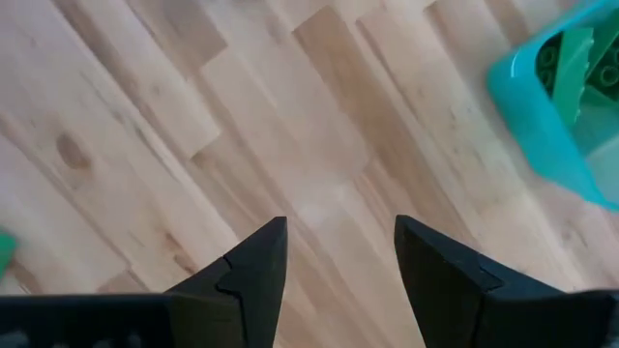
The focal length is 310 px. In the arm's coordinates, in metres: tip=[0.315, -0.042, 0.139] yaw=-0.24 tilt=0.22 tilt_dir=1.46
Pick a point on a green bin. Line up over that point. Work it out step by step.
Green bin: pixel (542, 127)
Where the gripper would land: (334, 171)
Error right in the picture ≈ 0.138 m
Error up in the picture ≈ 0.037 m
Picture right, in the arm's axes = (cos(yaw), sin(yaw)) = (cos(-0.24), sin(-0.24)) = (0.971, -0.238)
Picture up, in the arm's axes = (-sin(yaw), cos(yaw)) = (0.238, 0.971)
Move = error right · picture right + error up · picture up = 0.138 · (0.971, -0.238) + 0.037 · (0.238, 0.971) = (0.143, 0.003) m
Goal = tip + move = (0.315, -0.042) + (0.143, 0.003) = (0.458, -0.039) m
Length of the move = √(0.143² + 0.003²) = 0.143 m
Lined up already (within 0.02 m)? 0.143 ≥ 0.02, so no
